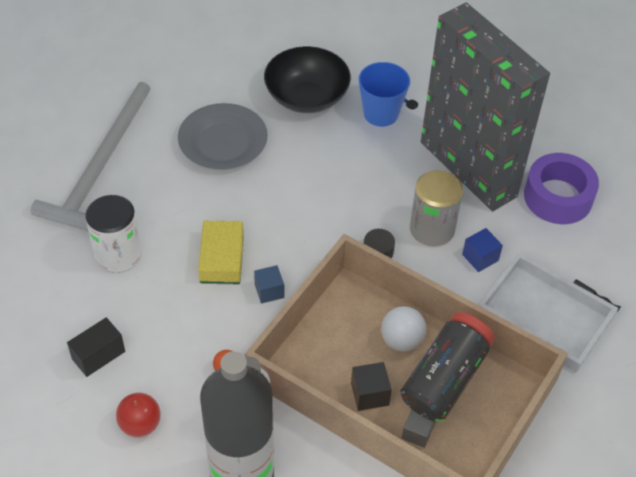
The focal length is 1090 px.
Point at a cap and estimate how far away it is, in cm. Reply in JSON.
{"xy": [381, 241], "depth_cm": 172.6}
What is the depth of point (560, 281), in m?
1.695
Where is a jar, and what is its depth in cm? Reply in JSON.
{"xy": [447, 366], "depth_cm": 148.6}
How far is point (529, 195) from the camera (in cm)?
179.4
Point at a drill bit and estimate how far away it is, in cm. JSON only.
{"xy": [594, 292], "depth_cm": 170.0}
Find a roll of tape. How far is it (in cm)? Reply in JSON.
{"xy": [567, 173], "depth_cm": 183.1}
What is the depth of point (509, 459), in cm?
153.1
